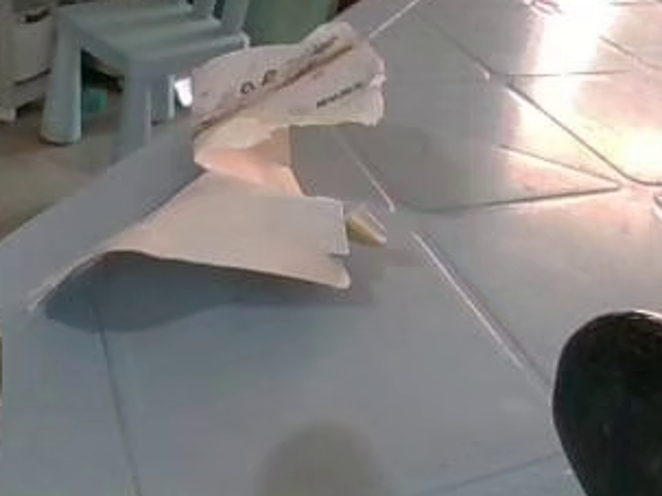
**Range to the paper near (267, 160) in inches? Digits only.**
11.4

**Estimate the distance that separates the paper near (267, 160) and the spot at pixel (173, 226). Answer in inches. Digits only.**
2.9

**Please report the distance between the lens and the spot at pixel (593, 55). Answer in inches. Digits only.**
20.5

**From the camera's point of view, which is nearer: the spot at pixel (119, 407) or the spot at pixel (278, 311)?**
spot at pixel (119, 407)

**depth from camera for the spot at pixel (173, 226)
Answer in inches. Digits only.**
8.7

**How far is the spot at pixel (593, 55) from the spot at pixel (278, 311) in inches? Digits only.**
13.7

